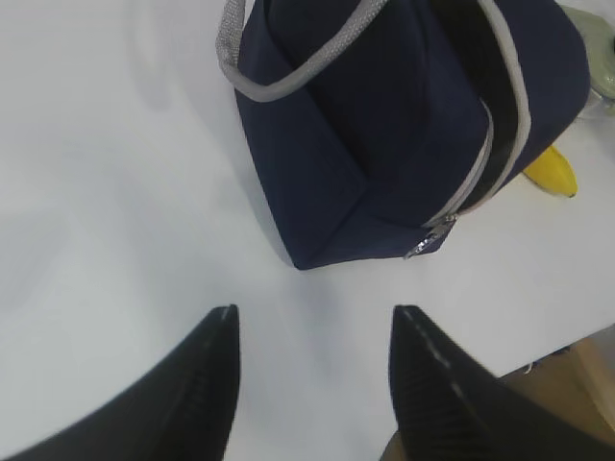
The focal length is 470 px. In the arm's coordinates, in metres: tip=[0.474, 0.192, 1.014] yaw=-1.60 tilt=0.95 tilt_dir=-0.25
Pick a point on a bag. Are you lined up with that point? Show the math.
Bag: at (383, 124)
Going straight down, the gripper lands at: (211, 439)
Offset right in the image ≈ 0.063 m
Offset up in the image ≈ 0.150 m
Image right, in the arm's axes = (cos(yaw), sin(yaw)) = (cos(-1.60), sin(-1.60)) = (-0.029, -1.000)
Image up, in the arm's axes = (-sin(yaw), cos(yaw)) = (1.000, -0.029)
Move = offset right × image right + offset up × image up = 0.063 × (-0.029, -1.000) + 0.150 × (1.000, -0.029) = (0.148, -0.067) m
Target = tip + move = (0.474, 0.192) + (0.148, -0.067) = (0.622, 0.125) m
Length of the move = √(0.148² + (-0.067)²) = 0.162 m
Lined up (within 0.02 m)? 0.162 ≥ 0.02, so no
